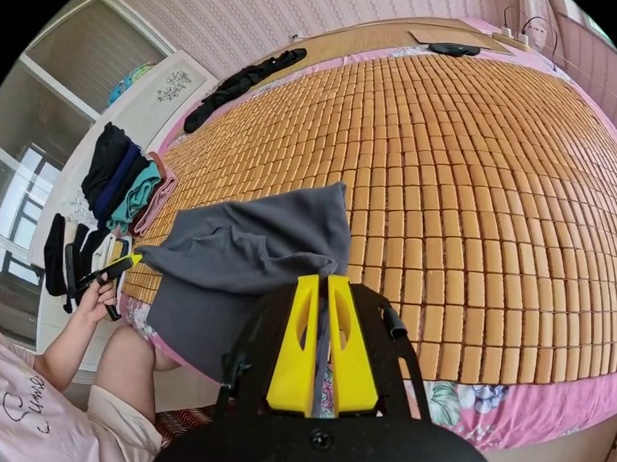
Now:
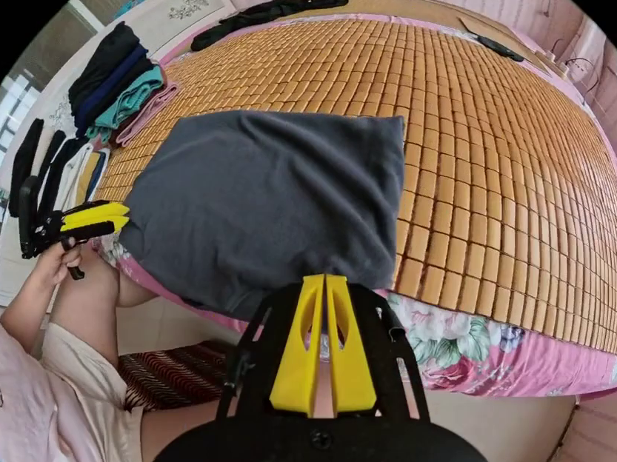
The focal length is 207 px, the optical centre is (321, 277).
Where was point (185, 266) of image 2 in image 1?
[194, 348]
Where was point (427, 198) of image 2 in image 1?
[374, 267]
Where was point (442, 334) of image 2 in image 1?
hidden
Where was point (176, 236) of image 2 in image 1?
[186, 323]
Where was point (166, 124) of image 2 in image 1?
[171, 217]
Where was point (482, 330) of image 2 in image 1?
[449, 394]
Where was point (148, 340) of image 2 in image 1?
[188, 398]
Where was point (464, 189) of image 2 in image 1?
[414, 245]
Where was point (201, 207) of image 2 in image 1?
[200, 300]
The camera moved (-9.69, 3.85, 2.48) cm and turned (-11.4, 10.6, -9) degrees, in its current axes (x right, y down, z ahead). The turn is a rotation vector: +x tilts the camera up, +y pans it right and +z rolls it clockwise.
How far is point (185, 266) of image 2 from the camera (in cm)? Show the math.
In image 1: (194, 348)
Lens distortion: too large to triangulate
Depth by eye ≈ 24.8 cm
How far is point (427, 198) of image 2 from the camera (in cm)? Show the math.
In image 1: (374, 267)
Lens distortion: too large to triangulate
Depth by eye ≈ 20.6 cm
